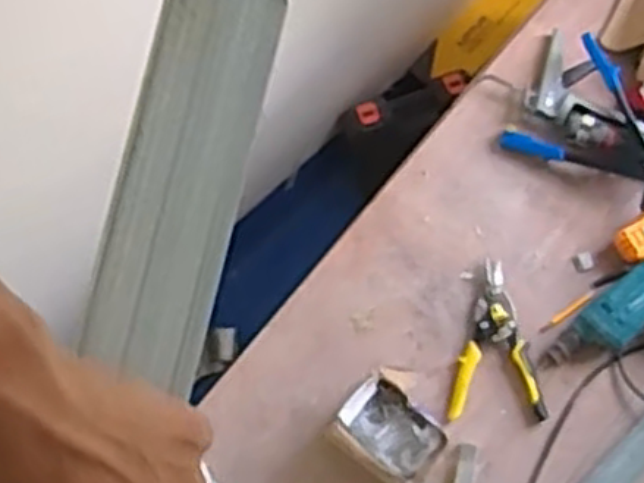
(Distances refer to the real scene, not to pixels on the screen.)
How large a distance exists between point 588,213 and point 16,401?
1219 millimetres

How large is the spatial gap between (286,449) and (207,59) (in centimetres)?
105.3

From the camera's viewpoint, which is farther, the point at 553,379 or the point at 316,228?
the point at 316,228

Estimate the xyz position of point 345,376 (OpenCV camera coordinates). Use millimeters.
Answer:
(34, 192, 1437)

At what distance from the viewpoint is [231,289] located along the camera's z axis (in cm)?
220.1

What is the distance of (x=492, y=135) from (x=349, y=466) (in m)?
0.532

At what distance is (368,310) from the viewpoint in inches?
58.01

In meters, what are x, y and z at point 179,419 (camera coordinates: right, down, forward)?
(-0.057, 0.071, 0.408)

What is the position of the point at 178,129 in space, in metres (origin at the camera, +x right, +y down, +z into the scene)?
(-0.061, -0.047, 0.432)

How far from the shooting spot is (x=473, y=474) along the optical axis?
1.402 m

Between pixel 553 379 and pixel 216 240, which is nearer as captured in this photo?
pixel 216 240

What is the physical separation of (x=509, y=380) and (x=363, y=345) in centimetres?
21.7

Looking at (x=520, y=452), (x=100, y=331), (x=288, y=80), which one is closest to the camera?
(x=100, y=331)

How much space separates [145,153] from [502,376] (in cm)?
107.6

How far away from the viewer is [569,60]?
154.6cm

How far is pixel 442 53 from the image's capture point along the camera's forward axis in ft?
7.224

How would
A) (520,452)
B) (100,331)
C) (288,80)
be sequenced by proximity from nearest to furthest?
(100,331) → (520,452) → (288,80)

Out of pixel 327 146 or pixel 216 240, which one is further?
pixel 327 146

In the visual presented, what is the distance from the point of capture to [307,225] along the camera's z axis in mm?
2133

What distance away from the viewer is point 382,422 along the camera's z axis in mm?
1374

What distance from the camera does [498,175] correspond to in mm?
1503

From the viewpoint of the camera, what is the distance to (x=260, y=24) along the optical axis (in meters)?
0.439

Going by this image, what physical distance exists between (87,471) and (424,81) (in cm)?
175.0
